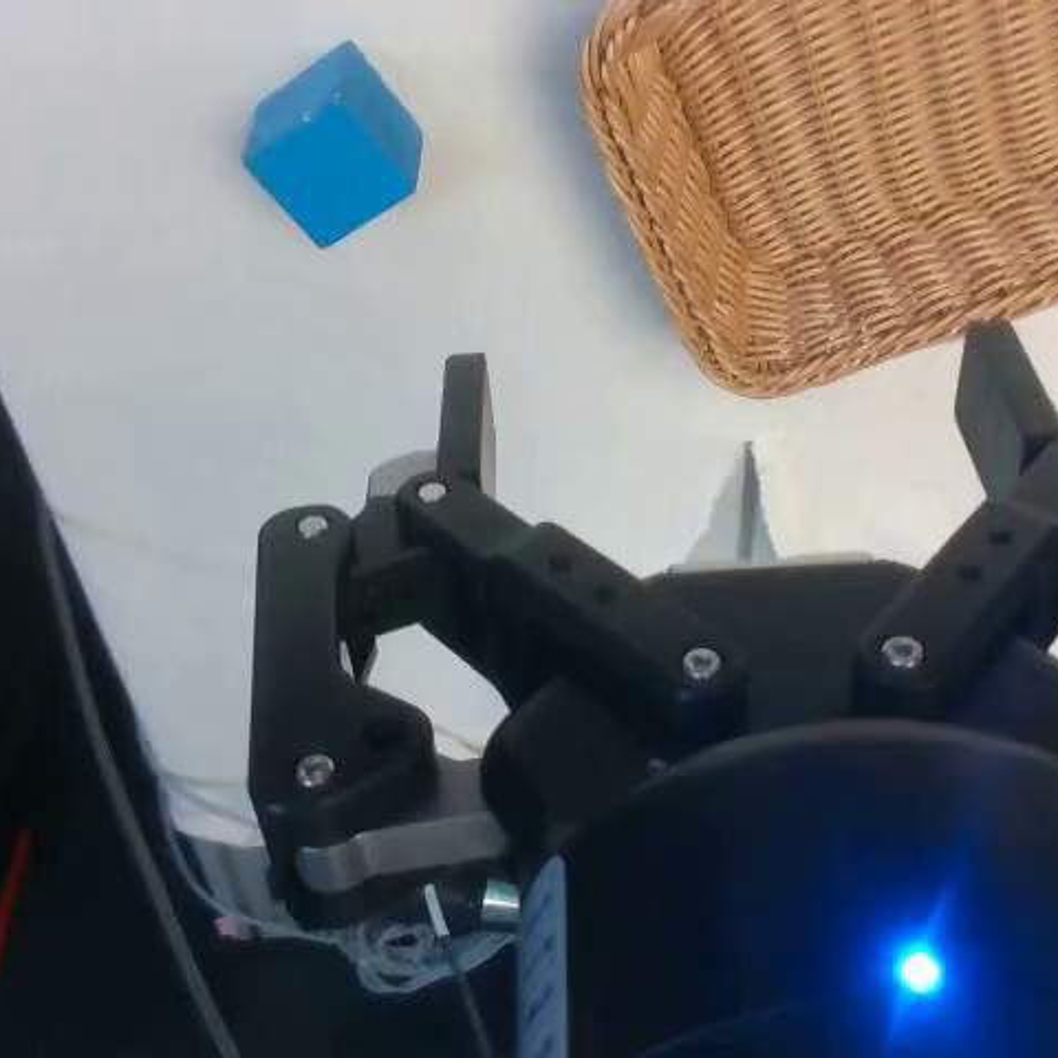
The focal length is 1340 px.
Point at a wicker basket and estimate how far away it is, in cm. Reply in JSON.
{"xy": [889, 177], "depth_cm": 57.6}
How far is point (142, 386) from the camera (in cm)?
67.2
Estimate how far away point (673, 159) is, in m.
0.545
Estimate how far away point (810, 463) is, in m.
0.712
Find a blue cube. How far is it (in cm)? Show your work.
Pixel: (333, 144)
Edge pixels: (282, 83), (384, 211)
Apparent span = √((384 − 282)² + (211 − 83)²) = 164 px
True span ≈ 6.9 cm
Depth = focal length × true span ÷ apparent span = 1340 × 6.9 ÷ 164 = 56.4 cm
